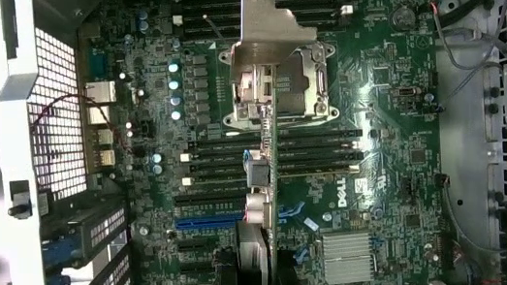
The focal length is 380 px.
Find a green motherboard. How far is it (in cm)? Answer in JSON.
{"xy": [356, 180], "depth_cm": 34.4}
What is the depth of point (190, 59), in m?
0.335
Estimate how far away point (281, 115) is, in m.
0.336
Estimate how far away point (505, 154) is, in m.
0.349
